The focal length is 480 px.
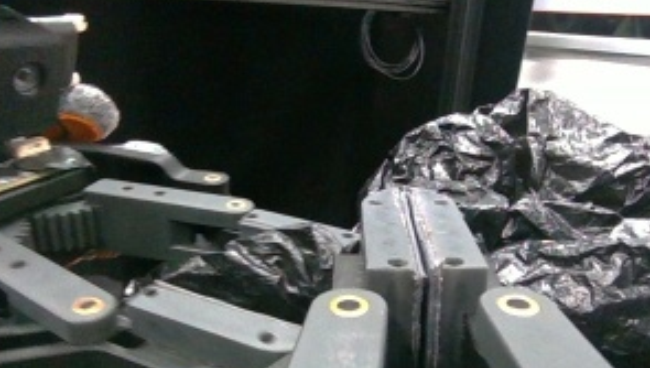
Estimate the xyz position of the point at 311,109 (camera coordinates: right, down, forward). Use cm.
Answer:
(-3.8, -23.8, 154.6)

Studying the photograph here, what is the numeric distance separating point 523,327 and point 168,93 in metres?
1.363

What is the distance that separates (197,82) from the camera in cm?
134.6

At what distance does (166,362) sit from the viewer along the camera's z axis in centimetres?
10.2

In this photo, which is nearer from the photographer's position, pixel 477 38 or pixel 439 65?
pixel 477 38

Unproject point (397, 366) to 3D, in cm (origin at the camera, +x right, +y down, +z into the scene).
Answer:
(1.3, 3.2, 8.2)

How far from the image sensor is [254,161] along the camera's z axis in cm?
151.6

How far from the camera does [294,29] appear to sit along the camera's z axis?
142.0 cm

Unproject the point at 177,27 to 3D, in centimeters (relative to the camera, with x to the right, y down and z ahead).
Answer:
(-37.4, -40.0, 126.7)

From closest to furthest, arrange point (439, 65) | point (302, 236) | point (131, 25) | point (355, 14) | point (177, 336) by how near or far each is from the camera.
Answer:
point (177, 336) < point (302, 236) < point (131, 25) < point (355, 14) < point (439, 65)

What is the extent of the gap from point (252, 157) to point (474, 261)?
1.451 meters

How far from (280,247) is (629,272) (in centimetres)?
9.1

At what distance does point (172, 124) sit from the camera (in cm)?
136.2

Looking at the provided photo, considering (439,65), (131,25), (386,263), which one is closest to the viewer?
(386,263)

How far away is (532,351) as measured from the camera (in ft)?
0.193

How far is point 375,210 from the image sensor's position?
110 mm

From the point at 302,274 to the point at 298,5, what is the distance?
1376mm

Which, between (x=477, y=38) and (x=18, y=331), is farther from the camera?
(x=477, y=38)

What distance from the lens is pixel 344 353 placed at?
0.060 m

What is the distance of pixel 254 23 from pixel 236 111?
254 millimetres

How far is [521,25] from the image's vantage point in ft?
4.513

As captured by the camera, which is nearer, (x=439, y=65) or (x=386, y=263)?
(x=386, y=263)

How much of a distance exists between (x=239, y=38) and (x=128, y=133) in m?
0.392
